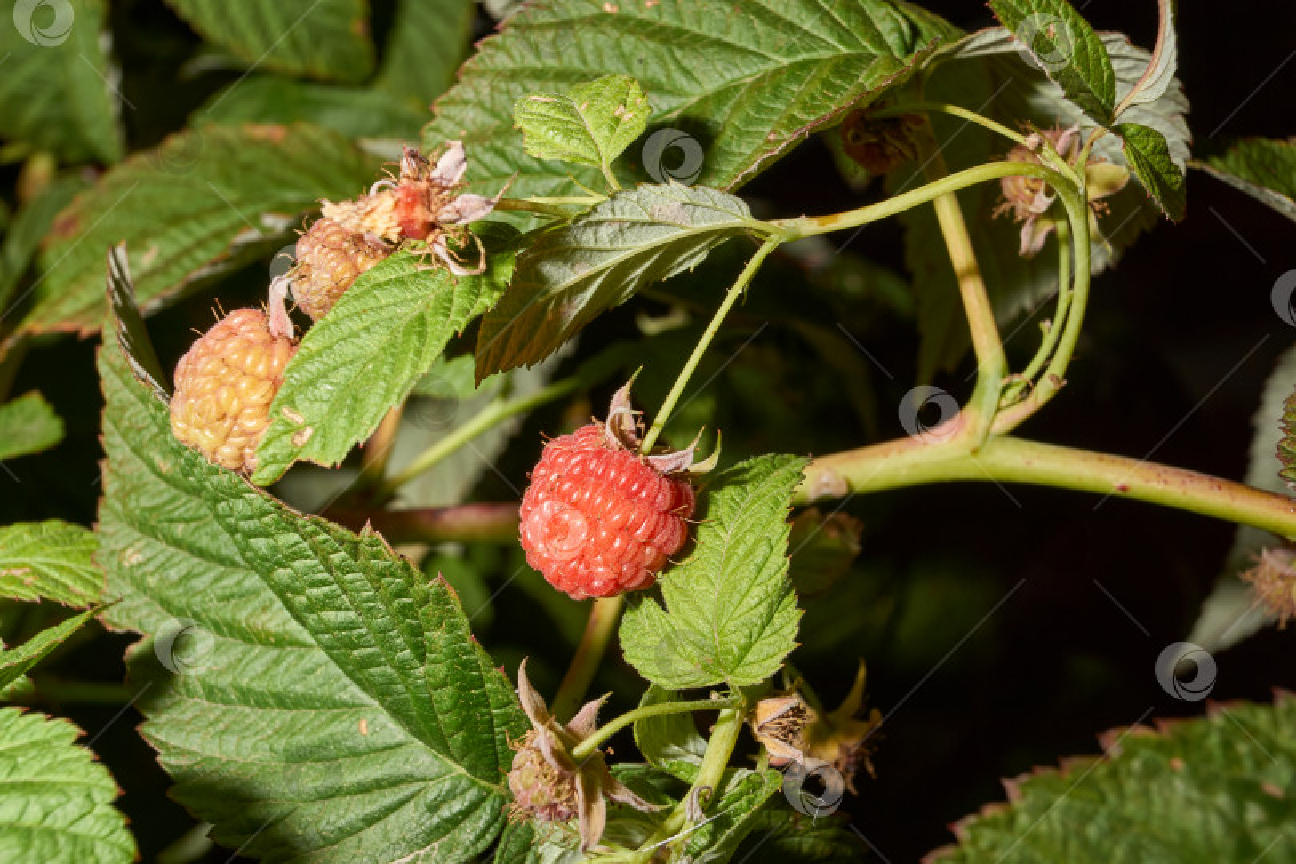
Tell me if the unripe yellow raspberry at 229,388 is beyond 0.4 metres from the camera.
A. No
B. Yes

A

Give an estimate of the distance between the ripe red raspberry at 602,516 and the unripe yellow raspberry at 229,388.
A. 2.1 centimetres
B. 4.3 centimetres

B

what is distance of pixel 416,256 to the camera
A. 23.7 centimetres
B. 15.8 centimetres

B

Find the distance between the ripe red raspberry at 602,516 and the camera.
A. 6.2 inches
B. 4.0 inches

A

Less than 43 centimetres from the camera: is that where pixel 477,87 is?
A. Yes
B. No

A

